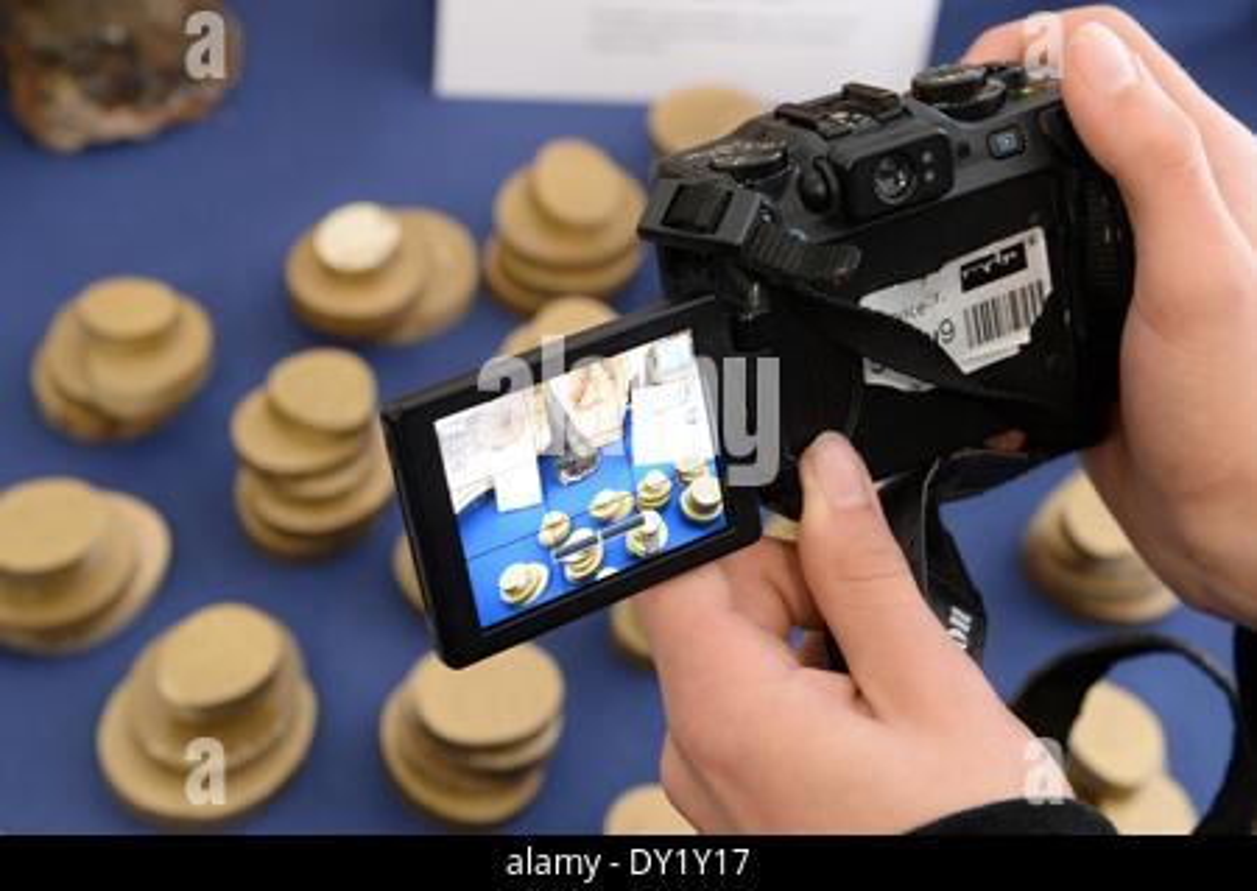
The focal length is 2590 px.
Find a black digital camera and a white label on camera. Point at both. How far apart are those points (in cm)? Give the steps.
Black digital camera: at (811, 328), depth ≈ 53.5 cm
White label on camera: at (970, 305), depth ≈ 55.3 cm
Offset in the image plane ≈ 3.6 cm
Depth offset = 55.3 − 53.5 = 1.8 cm
Distance = √(offset in the image plane² + depth offset²) = √(3.6² + 1.8²) = 4.0 cm
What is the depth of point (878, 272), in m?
0.539
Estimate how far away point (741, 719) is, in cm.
52.4
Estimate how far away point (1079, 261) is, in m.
0.568
